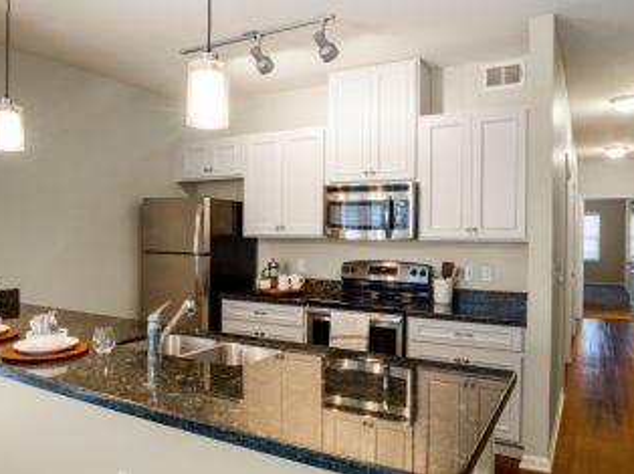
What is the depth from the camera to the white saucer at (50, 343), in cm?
200.6
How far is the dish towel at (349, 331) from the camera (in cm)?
356.6
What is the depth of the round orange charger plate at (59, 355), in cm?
197.7
